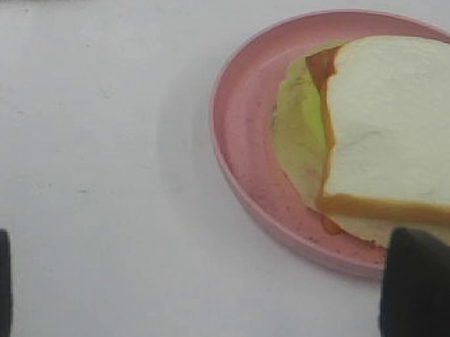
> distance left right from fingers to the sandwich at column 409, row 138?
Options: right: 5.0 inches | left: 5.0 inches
right: 5.0 inches
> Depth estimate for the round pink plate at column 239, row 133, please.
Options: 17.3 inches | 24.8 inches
17.3 inches
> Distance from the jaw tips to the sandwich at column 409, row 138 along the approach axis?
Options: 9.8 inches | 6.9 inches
9.8 inches
